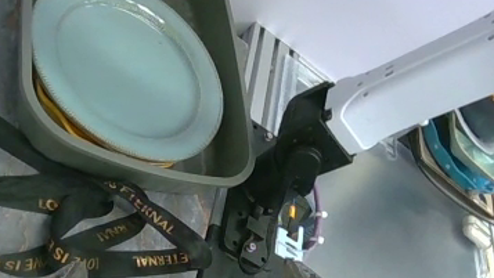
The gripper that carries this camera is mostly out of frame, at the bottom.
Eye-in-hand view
How far do I need to slide sideways to line up with the teal plate at pixel (121, 62)? Give it in cm.
Left 6.8 centimetres.
What is the remaining forward travel for the fingers to reach the teal plate at pixel (121, 62)? Give it in cm.
39.0 centimetres.
